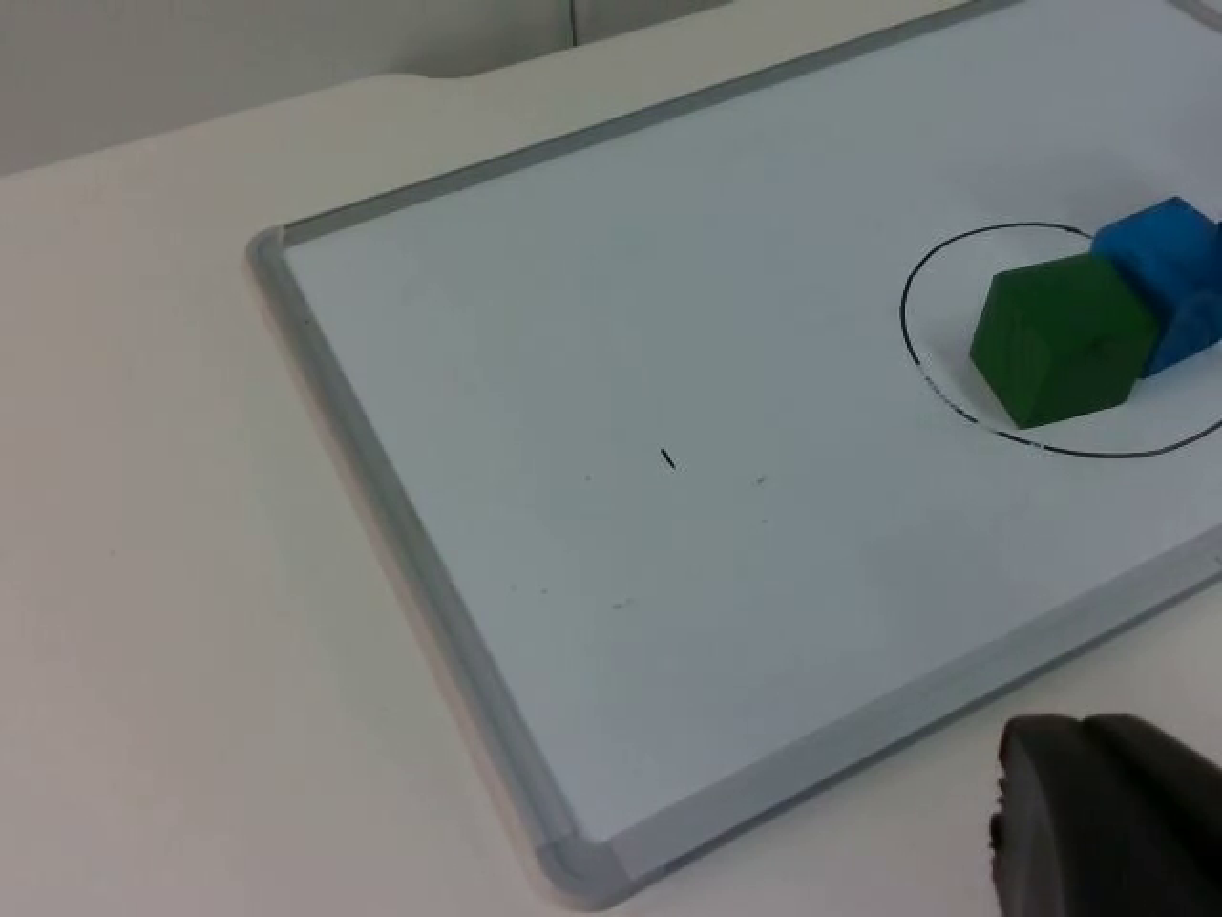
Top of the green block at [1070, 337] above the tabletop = 5 cm.
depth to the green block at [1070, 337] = 48 cm.
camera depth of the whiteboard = 49 cm.
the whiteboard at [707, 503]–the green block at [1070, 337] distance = 16 cm.
